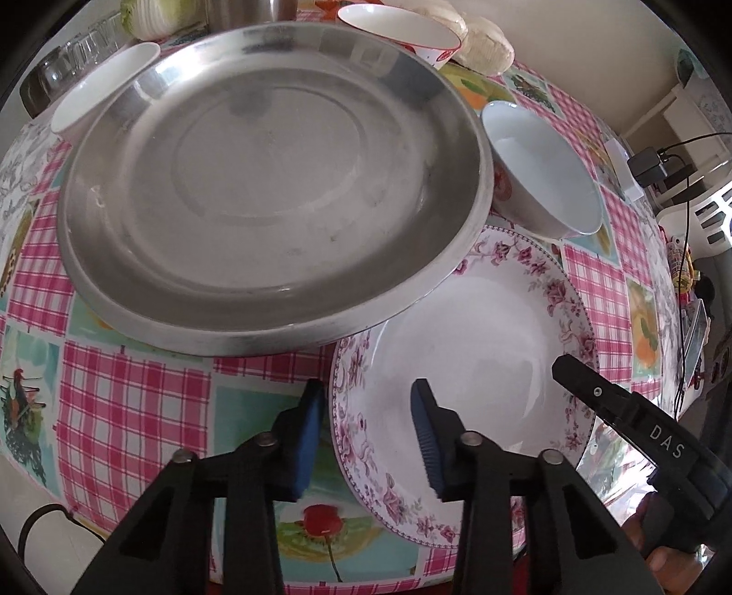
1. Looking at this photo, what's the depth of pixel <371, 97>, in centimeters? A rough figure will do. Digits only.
15
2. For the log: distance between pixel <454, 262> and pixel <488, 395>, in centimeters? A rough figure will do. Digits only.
9
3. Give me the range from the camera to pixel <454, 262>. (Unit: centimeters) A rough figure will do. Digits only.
10
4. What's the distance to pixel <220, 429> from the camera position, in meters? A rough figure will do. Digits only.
0.12
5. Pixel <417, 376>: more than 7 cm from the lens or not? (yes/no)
yes
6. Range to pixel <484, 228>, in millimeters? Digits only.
139
